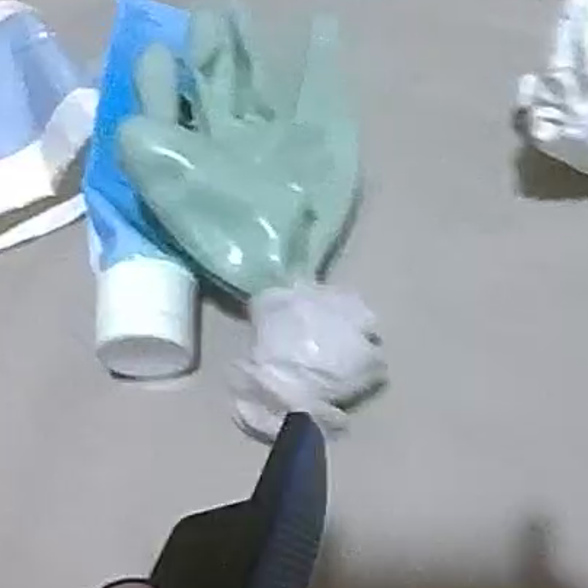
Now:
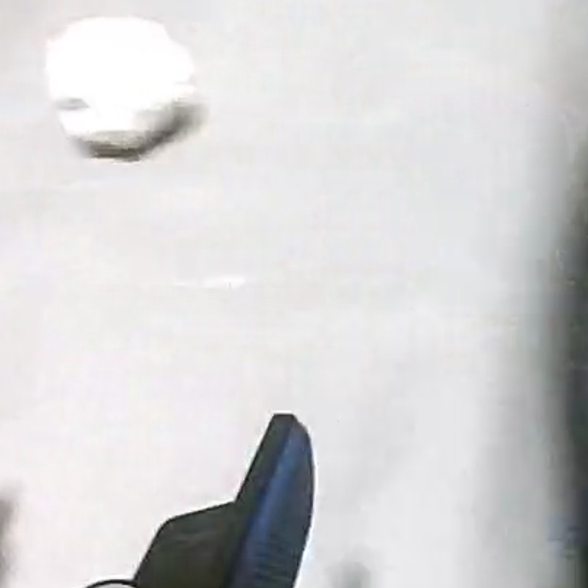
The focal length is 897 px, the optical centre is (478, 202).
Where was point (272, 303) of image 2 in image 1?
out of view
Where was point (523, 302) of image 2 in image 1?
out of view
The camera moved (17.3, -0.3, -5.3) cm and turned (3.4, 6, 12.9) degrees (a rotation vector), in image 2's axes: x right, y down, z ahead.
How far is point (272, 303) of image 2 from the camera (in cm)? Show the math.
Match in image 1: out of view, so can't triangulate
Depth ≈ 27.3 cm
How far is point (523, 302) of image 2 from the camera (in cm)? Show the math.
Match in image 1: out of view, so can't triangulate
Depth ≈ 26.0 cm
